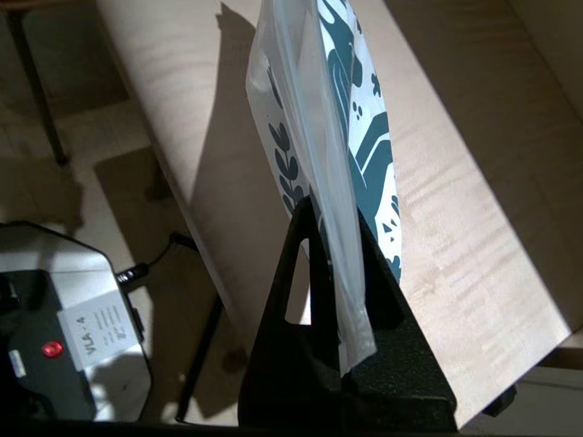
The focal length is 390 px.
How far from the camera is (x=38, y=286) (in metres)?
0.668

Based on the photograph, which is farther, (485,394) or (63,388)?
(63,388)

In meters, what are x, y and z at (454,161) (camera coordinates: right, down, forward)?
(0.131, -0.046, 0.311)

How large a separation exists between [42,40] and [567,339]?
1.310 m

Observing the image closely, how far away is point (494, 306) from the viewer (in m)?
0.284

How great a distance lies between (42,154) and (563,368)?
111.5cm

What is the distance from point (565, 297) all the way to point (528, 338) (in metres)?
0.055

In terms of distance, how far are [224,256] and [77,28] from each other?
1158 mm

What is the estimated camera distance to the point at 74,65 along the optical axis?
106.3 centimetres

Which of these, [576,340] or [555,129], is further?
[555,129]

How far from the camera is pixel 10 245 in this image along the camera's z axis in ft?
2.145

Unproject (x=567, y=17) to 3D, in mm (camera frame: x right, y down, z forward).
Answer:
(249, -181, 347)

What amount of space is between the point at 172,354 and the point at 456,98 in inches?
32.75

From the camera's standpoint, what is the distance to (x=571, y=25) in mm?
347

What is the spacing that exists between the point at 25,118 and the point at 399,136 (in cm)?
105.0

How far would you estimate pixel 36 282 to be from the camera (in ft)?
2.192

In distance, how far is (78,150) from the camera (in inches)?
39.51

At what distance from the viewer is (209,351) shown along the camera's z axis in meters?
0.933

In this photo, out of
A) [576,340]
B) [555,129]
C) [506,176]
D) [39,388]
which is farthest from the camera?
[39,388]

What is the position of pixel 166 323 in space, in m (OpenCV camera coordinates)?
(-0.299, 0.251, 0.928)

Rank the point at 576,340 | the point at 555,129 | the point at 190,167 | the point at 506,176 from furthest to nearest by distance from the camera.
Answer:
the point at 555,129 > the point at 506,176 > the point at 576,340 > the point at 190,167

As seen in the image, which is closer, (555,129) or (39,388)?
(555,129)

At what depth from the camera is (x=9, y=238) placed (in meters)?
0.656
